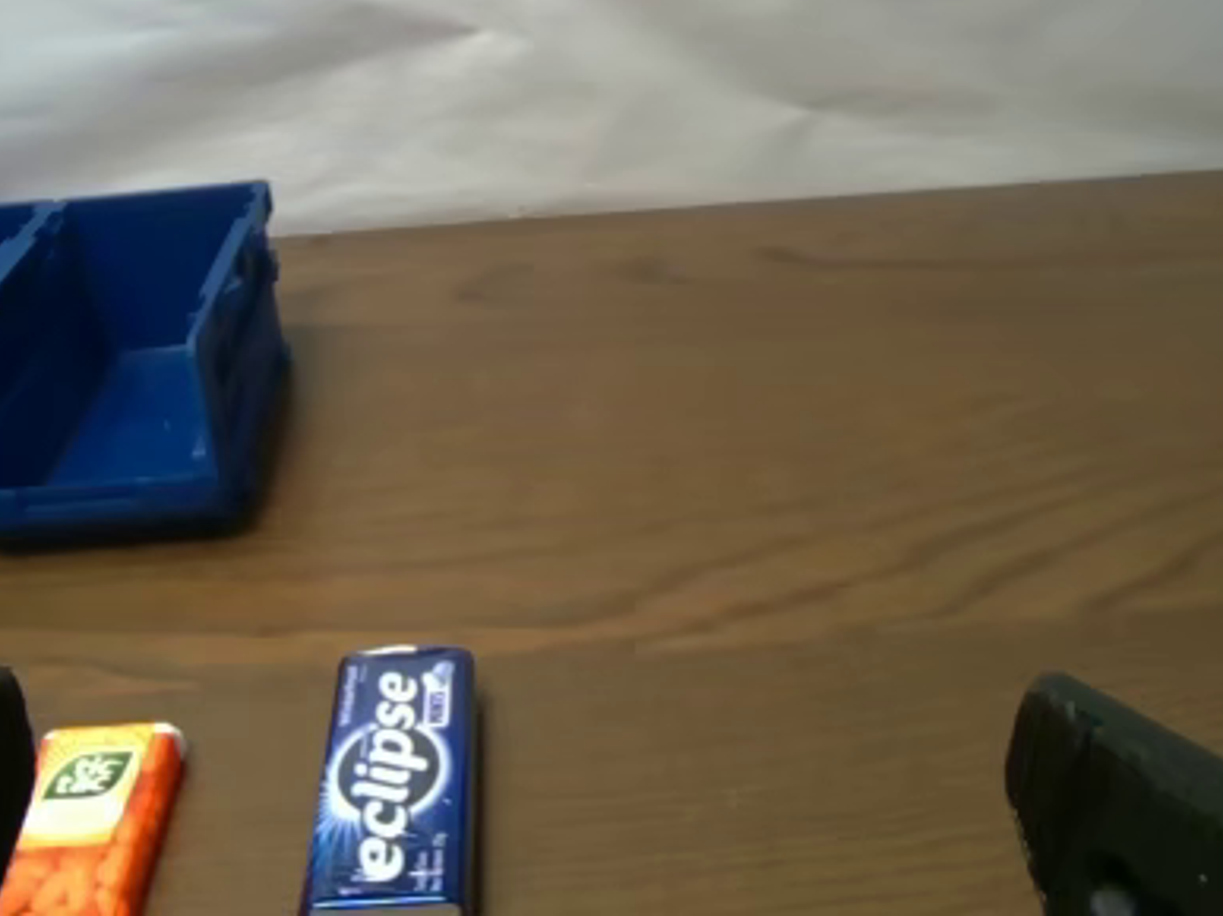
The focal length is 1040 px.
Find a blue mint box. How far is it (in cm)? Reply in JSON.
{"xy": [396, 794], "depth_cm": 25.6}
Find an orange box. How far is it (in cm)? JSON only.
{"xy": [109, 769], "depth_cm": 27.6}
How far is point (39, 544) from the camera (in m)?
0.380
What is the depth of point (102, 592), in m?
0.362
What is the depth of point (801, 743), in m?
0.291
